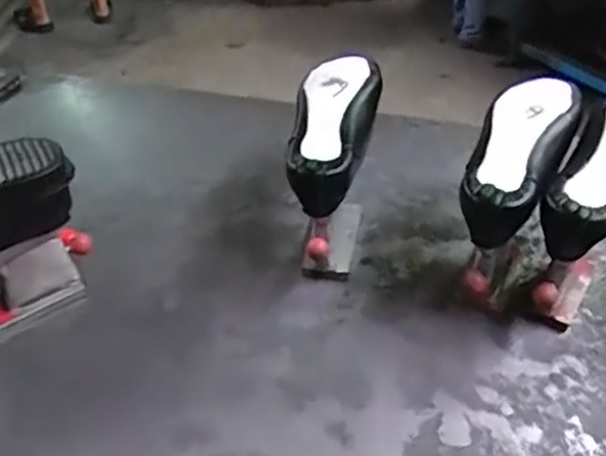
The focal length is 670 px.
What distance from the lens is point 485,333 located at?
780 mm

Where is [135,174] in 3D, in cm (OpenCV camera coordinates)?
(-30.4, -9.7, 121.4)

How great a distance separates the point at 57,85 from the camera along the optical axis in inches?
48.51

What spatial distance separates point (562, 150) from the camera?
0.759 meters

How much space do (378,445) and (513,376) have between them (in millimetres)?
174

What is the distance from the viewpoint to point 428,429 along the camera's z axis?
67.7 cm

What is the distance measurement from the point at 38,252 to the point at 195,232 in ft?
0.744

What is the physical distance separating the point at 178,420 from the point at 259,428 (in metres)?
0.082

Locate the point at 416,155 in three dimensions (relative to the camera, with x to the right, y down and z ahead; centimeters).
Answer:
(17.2, -11.0, 102.0)

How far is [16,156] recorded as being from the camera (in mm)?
738

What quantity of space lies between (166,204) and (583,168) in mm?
602

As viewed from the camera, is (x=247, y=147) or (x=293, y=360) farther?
(x=247, y=147)

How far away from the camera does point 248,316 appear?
0.787 metres

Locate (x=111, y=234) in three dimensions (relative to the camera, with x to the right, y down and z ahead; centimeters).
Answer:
(-25.3, 0.9, 88.7)

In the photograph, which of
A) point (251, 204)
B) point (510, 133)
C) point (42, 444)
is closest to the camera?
point (42, 444)

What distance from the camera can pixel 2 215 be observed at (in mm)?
699

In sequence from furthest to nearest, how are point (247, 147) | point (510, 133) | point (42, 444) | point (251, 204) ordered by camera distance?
point (247, 147)
point (251, 204)
point (510, 133)
point (42, 444)

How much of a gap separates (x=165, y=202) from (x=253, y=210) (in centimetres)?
15.7

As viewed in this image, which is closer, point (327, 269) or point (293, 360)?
point (293, 360)

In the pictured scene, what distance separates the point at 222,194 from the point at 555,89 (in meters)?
0.481

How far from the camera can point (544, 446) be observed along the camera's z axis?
66.0 centimetres

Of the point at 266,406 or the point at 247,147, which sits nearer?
the point at 266,406

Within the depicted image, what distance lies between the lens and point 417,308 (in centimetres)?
82.4
